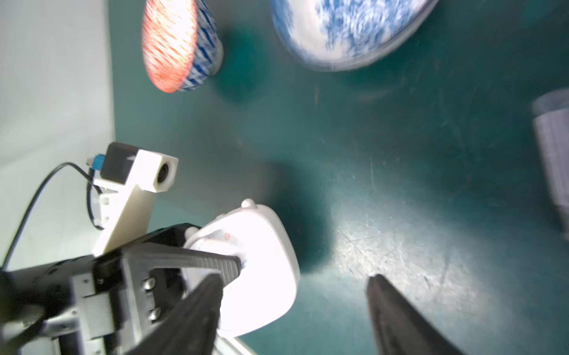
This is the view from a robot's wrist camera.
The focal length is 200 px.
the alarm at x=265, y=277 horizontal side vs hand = Left
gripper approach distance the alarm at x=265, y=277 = 4.3 centimetres
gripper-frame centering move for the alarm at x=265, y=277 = 2.0 centimetres left and 4.9 centimetres down
